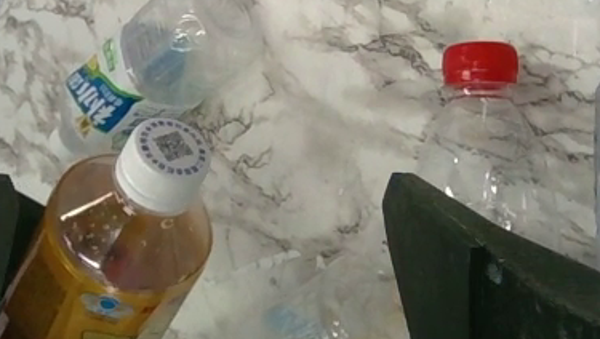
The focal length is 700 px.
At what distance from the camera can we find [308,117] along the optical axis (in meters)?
0.42

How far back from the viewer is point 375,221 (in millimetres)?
390

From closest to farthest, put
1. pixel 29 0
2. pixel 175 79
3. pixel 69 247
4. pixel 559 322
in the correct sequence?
pixel 559 322, pixel 69 247, pixel 175 79, pixel 29 0

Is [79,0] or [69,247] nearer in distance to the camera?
[69,247]

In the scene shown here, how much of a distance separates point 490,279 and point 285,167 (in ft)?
1.10

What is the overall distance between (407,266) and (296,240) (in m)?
0.29

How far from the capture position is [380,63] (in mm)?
388

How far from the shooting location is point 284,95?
43.3cm

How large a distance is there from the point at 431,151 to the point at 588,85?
8.2 cm

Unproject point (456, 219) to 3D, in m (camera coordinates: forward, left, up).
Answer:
(0.115, -0.025, -0.008)

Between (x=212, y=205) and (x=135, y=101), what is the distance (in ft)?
0.29

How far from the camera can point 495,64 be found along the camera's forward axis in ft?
0.99

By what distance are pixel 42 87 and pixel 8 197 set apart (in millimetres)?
516

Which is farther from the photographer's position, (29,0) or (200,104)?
(29,0)

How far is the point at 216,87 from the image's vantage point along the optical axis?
448 mm

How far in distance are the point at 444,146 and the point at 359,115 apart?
0.179ft

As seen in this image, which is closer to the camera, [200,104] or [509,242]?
[509,242]

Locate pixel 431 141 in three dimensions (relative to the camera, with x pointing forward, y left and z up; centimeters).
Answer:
(36.8, -6.7, 1.5)

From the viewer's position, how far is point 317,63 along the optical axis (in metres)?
0.42

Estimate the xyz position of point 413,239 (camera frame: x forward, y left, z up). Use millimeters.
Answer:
(132, -20, -12)

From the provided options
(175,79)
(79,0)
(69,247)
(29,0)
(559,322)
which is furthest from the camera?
(29,0)

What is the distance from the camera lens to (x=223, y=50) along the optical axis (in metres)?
0.41

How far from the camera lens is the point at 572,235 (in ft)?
1.06
